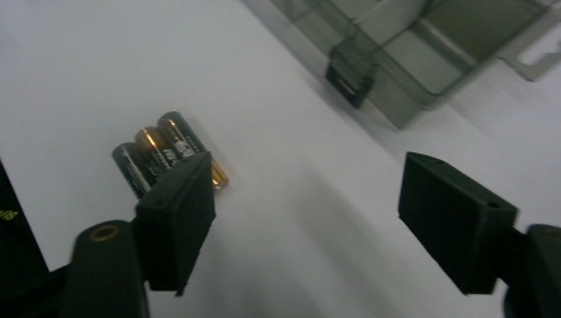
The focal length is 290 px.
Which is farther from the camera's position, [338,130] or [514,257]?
[338,130]

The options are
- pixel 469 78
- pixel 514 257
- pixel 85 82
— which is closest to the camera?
pixel 514 257

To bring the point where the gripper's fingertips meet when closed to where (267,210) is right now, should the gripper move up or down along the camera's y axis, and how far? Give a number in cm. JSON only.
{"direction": "down", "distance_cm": 2.0}

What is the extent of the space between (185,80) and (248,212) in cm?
8.9

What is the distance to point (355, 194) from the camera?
148mm

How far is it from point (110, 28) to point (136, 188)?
11.7cm

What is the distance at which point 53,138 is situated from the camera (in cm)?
16.7

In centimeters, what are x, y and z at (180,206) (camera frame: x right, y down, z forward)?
(-2.4, 1.1, 7.0)

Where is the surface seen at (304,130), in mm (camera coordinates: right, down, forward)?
(14, -16, 160)

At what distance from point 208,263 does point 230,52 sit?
0.122m

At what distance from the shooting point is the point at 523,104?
15.7 cm

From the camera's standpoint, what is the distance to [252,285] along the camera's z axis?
13.8cm

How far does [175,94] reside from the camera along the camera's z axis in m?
0.171

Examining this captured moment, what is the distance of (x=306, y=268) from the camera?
0.139m

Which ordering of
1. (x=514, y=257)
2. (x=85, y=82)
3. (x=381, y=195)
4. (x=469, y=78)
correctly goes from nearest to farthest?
1. (x=514, y=257)
2. (x=469, y=78)
3. (x=381, y=195)
4. (x=85, y=82)

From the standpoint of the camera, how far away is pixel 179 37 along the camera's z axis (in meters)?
0.183

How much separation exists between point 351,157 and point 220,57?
0.099 m

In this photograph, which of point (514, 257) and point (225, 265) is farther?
point (225, 265)

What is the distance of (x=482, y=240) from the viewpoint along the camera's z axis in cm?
6.5

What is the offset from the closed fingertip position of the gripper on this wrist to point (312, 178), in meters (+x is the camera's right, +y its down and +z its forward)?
(0.008, 0.004, 0.039)

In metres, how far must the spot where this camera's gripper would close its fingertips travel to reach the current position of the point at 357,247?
0.055

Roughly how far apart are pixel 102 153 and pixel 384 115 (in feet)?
0.526

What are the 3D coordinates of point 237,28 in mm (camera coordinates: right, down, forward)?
(-27, -83, 182)

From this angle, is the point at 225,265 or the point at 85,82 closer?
the point at 225,265

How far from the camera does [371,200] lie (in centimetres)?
14.7

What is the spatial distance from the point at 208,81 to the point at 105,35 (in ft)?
0.265

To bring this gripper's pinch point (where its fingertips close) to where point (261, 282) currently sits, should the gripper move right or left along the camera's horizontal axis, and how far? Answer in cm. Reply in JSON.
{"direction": "left", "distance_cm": 1.8}
